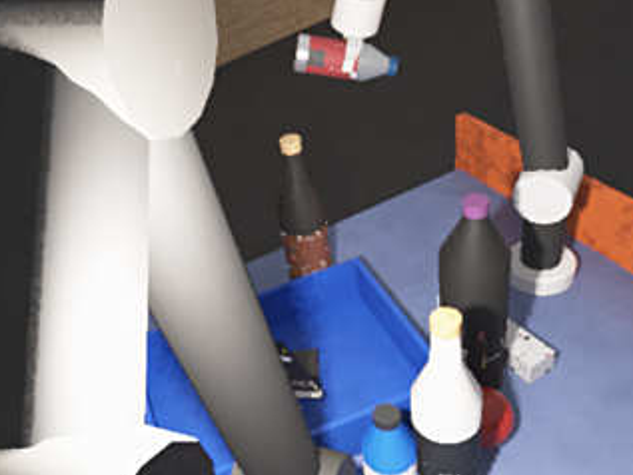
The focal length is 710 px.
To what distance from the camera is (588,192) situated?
3.923 feet

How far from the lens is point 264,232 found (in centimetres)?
254.0

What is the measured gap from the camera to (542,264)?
3.763ft

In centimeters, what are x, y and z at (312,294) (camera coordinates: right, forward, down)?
(-0.8, 116.6, 9.4)

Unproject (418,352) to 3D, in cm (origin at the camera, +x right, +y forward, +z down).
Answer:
(14.4, 101.6, 16.4)

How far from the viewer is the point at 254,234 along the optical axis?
8.324 feet

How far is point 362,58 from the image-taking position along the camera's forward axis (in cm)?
109.0

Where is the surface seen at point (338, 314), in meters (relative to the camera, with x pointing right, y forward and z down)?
(0.035, 1.174, 0.128)

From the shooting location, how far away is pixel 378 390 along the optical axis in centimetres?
103.6

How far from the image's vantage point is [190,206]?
41.4cm

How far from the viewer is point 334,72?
1.10 metres

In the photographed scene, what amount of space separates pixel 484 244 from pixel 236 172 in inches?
83.52

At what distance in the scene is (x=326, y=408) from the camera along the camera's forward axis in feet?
3.34

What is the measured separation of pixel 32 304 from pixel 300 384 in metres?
0.69
